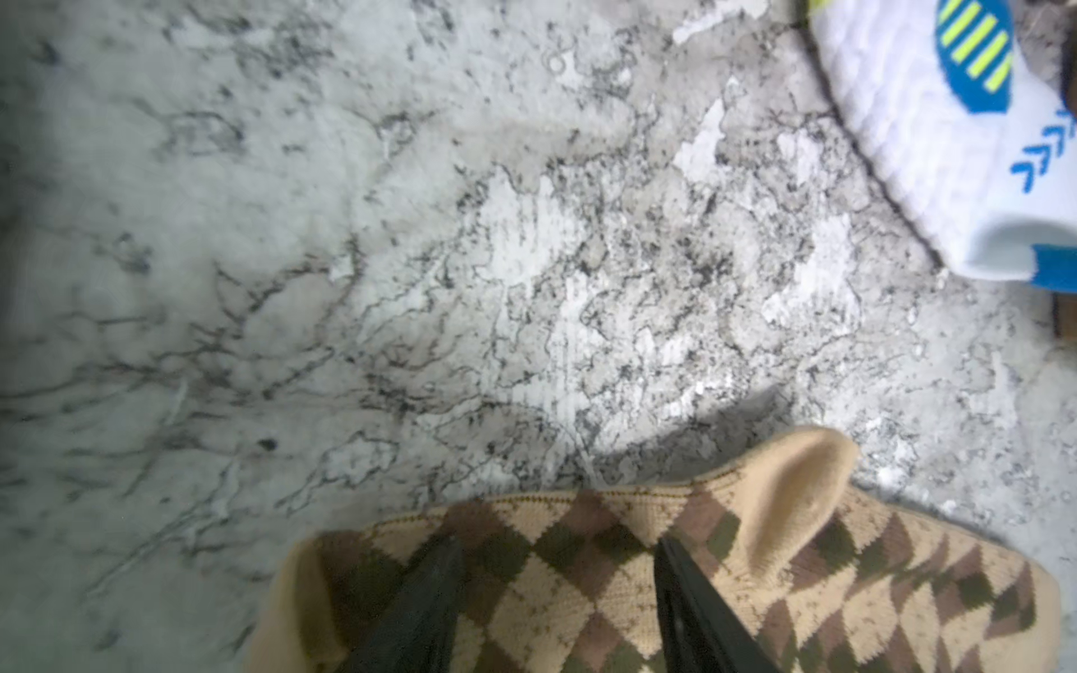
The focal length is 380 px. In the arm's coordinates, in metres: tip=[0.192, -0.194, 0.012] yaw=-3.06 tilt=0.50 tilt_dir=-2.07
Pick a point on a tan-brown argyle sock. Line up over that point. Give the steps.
Tan-brown argyle sock: at (583, 583)
Spot straight below the gripper: (551, 556)
Offset right in the image ≈ 0.008 m
Offset up in the image ≈ -0.008 m
Image right, in the arm's axes = (cos(yaw), sin(yaw)) = (cos(-3.06), sin(-3.06)) = (-0.997, -0.082)
Image up, in the arm's axes = (-sin(yaw), cos(yaw)) = (0.082, -0.997)
Move = offset right × image right + offset up × image up = 0.008 × (-0.997, -0.082) + (-0.008) × (0.082, -0.997) = (-0.009, 0.007) m
Target = tip + move = (0.192, -0.194) + (-0.009, 0.007) = (0.183, -0.187) m
Length of the move = √((-0.009)² + 0.007²) = 0.011 m
Lined up before the move (within 0.02 m)? 0.011 < 0.02, so yes
